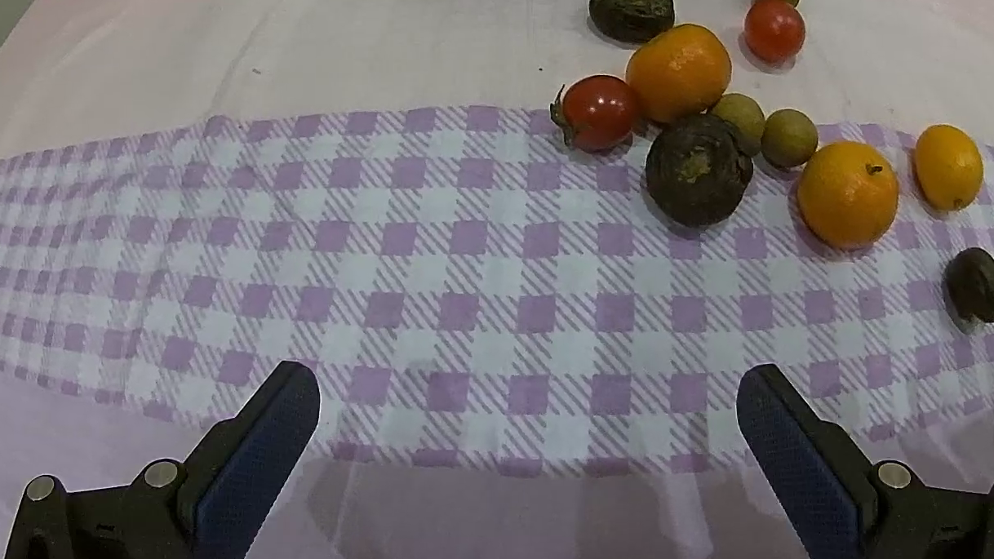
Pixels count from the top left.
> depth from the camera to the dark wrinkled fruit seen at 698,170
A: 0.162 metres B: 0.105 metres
A
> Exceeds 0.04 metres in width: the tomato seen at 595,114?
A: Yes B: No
B
